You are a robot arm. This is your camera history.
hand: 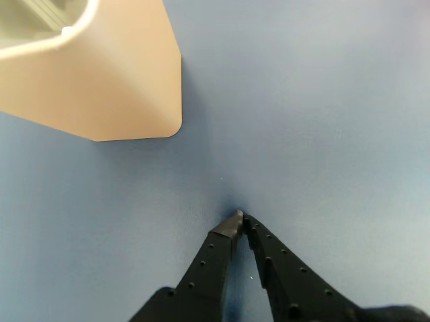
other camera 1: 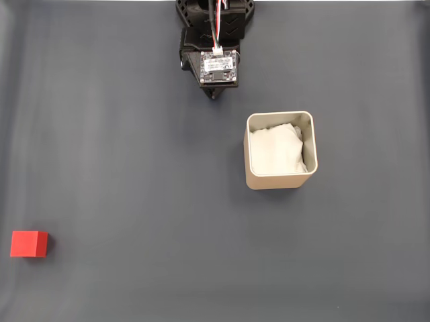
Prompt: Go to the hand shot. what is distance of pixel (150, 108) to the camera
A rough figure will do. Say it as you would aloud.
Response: Five inches

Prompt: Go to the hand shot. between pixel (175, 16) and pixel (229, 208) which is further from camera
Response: Pixel (175, 16)

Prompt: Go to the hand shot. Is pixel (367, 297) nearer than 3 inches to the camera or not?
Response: No

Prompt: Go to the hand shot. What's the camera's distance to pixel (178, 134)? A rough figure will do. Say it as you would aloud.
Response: Six inches

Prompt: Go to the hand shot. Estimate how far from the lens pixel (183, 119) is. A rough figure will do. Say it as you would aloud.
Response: Six inches

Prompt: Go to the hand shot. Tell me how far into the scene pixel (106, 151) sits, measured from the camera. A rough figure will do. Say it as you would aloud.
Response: Seven inches

